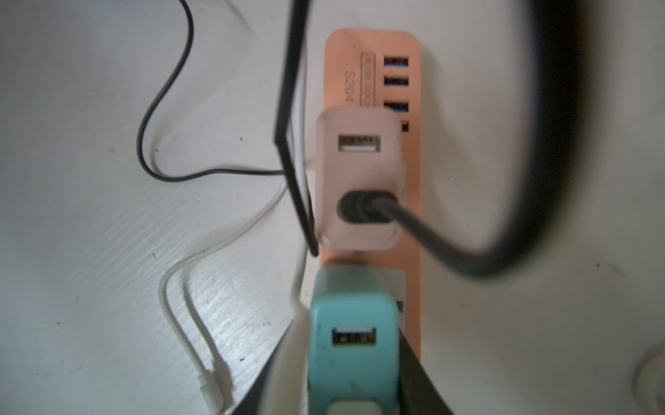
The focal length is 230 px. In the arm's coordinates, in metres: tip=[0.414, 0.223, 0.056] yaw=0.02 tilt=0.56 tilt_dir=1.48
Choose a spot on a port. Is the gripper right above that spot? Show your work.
Port: pixel (361, 336)
Spot straight below the gripper: (339, 335)
Offset right in the image ≈ 0.004 m
Offset up in the image ≈ 0.012 m
Image right, in the arm's axes = (cos(yaw), sin(yaw)) = (cos(0.02), sin(0.02)) = (1.000, 0.020)
Image up, in the arm's axes = (-sin(yaw), cos(yaw)) = (-0.020, 1.000)
Move = offset right × image right + offset up × image up = 0.004 × (1.000, 0.020) + 0.012 × (-0.020, 1.000) = (0.004, 0.012) m
Goal = tip + move = (0.414, 0.223) + (0.004, 0.012) = (0.418, 0.235) m
Distance to move = √(0.004² + 0.012²) = 0.013 m
Lined up (within 0.02 m)? 0.013 < 0.02, so yes
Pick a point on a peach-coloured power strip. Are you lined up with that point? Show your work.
Peach-coloured power strip: pixel (372, 59)
Spot straight below the gripper: (339, 335)
Offset right in the image ≈ 0.016 m
Offset up in the image ≈ 0.120 m
Image right, in the arm's axes = (cos(yaw), sin(yaw)) = (cos(0.02), sin(0.02)) = (1.000, 0.020)
Image up, in the arm's axes = (-sin(yaw), cos(yaw)) = (-0.020, 1.000)
Move = offset right × image right + offset up × image up = 0.016 × (1.000, 0.020) + 0.120 × (-0.020, 1.000) = (0.014, 0.120) m
Goal = tip + move = (0.414, 0.223) + (0.014, 0.120) = (0.428, 0.343) m
Distance to move = √(0.014² + 0.120²) = 0.121 m
Lined up (within 0.02 m)? 0.121 ≥ 0.02, so no
